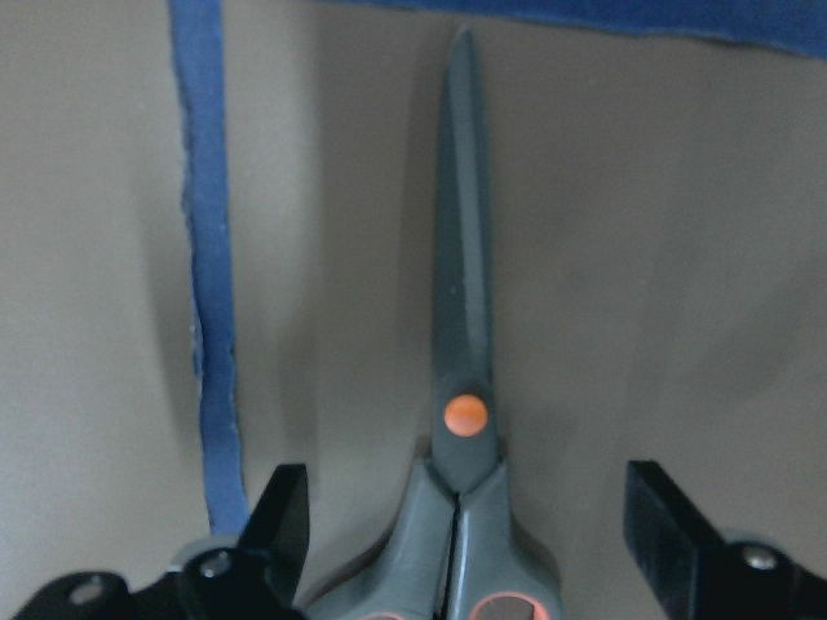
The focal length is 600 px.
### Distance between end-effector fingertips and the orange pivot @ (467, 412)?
about 0.039 meters

